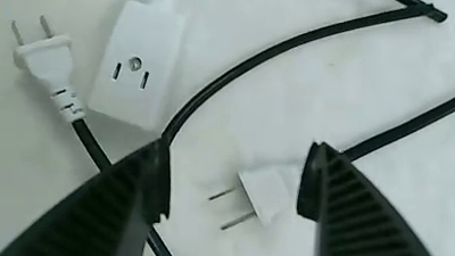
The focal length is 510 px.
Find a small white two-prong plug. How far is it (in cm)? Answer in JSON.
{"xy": [261, 195], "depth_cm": 20.7}
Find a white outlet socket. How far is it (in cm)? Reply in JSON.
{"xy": [134, 63], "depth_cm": 20.1}
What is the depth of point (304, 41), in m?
0.205
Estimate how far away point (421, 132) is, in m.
0.199
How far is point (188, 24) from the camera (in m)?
0.215
